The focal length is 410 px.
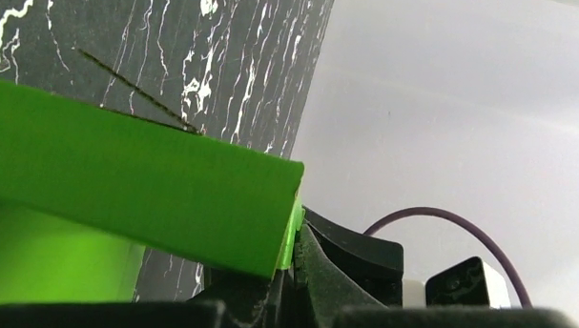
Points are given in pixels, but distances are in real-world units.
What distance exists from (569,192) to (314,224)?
2.320ft

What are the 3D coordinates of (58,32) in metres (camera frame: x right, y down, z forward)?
(-0.070, -0.040, 0.127)

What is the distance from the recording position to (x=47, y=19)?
121 millimetres

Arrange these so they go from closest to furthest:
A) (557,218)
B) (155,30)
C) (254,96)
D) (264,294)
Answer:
(264,294)
(155,30)
(254,96)
(557,218)

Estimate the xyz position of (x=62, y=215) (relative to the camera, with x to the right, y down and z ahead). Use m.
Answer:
(-0.050, 0.011, 0.090)

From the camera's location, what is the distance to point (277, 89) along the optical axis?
481 millimetres

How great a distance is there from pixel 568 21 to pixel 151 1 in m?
0.86

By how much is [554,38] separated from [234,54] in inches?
28.78

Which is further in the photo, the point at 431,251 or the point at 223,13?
the point at 431,251

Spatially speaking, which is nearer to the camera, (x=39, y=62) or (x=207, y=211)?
(x=207, y=211)

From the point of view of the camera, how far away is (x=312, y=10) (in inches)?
22.44

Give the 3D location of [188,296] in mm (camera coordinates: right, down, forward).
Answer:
(-82, 108, 333)

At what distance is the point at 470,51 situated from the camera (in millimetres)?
781

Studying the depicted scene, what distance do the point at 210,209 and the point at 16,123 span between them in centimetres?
4.8

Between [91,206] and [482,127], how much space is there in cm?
78.5

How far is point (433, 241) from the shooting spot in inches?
29.25

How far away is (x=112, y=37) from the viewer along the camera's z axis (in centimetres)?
15.4

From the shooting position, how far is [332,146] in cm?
78.1

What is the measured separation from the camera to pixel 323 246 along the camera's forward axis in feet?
0.74

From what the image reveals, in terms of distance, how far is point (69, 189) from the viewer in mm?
91

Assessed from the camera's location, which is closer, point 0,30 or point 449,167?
point 0,30

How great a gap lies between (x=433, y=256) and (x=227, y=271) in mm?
719

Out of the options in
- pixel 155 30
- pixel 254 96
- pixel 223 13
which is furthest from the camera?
pixel 254 96
